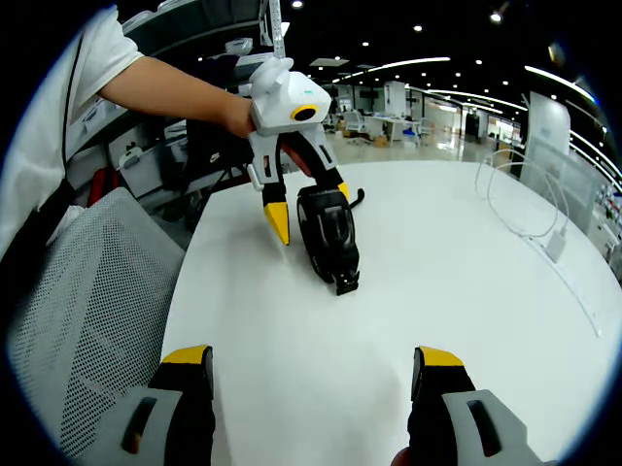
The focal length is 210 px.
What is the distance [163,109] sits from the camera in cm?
18.2

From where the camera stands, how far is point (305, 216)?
0.690 ft

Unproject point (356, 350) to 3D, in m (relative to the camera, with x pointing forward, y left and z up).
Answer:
(0.154, -0.035, -0.087)

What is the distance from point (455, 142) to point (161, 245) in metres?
5.95

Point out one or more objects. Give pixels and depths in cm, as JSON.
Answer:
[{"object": "small metal hook", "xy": [348, 287], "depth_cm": 20.0}]

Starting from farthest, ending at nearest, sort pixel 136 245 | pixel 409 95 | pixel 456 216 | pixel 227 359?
pixel 409 95 > pixel 456 216 > pixel 136 245 > pixel 227 359

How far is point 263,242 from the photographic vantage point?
295 mm

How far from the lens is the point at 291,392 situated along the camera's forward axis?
0.13 metres

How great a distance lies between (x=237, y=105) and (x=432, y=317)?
0.33 meters

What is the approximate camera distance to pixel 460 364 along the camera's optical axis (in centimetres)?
7.1

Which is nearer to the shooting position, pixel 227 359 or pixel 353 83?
pixel 227 359

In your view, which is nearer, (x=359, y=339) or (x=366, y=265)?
(x=359, y=339)

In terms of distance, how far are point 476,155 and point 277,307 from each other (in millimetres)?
5349

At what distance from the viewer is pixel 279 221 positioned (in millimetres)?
231

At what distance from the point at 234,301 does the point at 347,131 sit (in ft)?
17.08

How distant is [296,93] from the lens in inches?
5.95

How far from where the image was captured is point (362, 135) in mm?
4224

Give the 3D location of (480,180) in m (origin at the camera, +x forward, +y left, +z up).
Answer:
(0.452, -0.511, 0.204)
